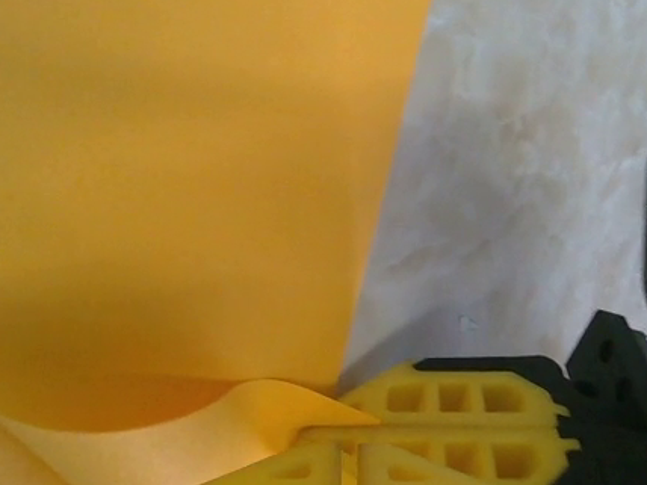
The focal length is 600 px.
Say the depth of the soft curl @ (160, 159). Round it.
about 0.11 meters
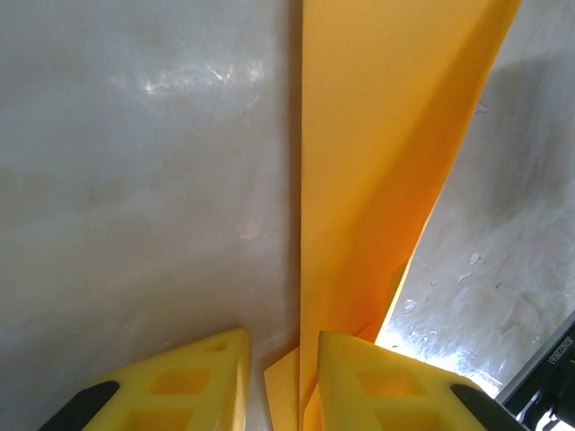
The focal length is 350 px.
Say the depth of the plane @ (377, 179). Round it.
about 0.10 meters
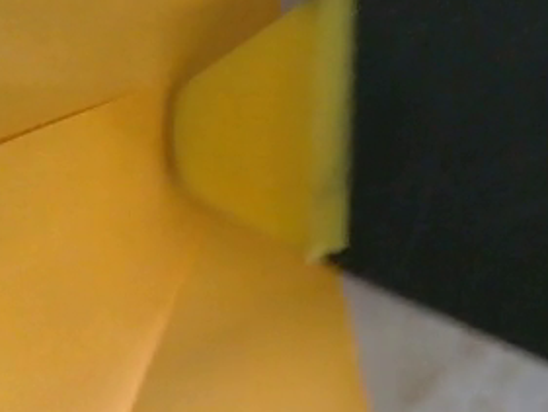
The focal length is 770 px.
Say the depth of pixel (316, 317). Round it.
about 0.14 meters
